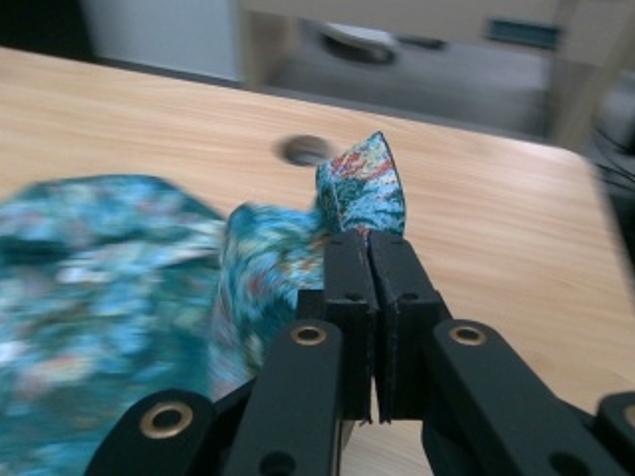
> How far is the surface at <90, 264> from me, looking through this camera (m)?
0.261
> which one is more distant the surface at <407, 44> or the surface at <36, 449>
surface at <407, 44>
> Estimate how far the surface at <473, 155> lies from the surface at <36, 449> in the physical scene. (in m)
0.359
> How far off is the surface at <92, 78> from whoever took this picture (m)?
0.450
